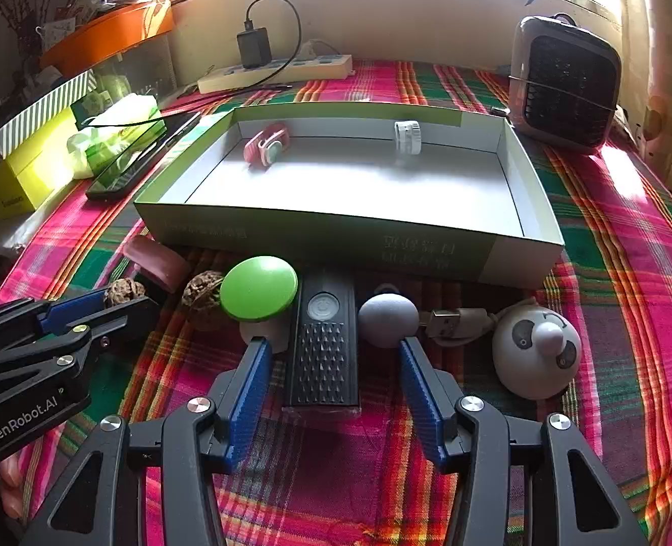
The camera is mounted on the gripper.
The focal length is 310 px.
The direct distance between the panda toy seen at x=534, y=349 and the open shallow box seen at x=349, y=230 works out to 3.8 inches.
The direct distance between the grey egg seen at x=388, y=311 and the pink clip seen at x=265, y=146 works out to 6.7 inches.
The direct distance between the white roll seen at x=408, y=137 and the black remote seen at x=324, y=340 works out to 6.5 inches.
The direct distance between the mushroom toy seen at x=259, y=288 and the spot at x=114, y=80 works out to 20.9 inches.
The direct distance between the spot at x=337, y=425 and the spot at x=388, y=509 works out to 1.6 inches.
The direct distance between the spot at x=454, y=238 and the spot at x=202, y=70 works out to 25.0 inches.
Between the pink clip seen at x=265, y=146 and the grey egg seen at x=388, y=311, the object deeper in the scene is the pink clip.
